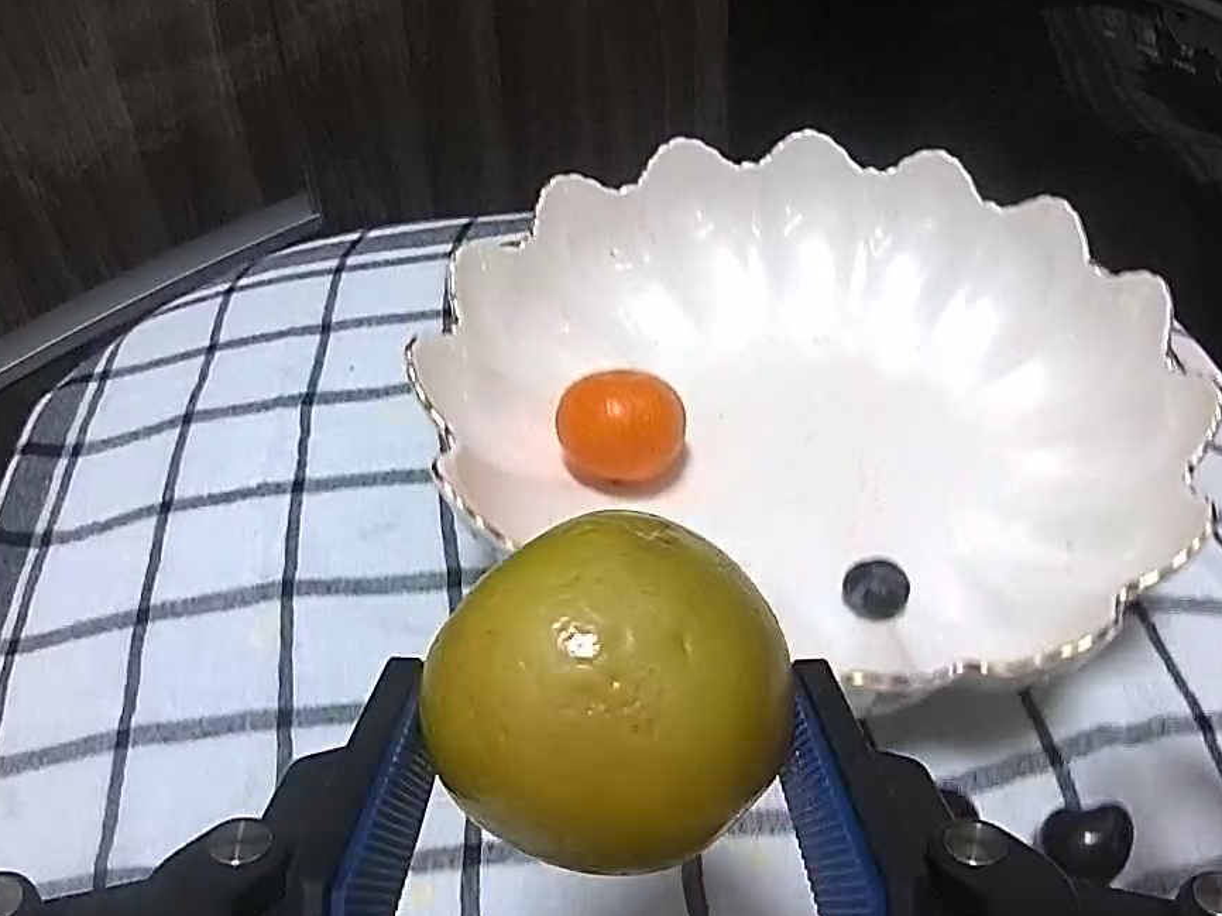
Prompt: Determine the physical width of the large yellow-green citrus fruit. Roughly is fine.
Response: 4 centimetres

Prompt: please estimate depth for the white scalloped bowl
Roughly is fine.
Response: 28 centimetres

Prompt: i need the depth for the built-in oven
Roughly is fine.
Response: 48 centimetres

Prompt: Looking at this photo, what's the depth of the large yellow-green citrus fruit? Roughly is fine.
Response: 9 centimetres

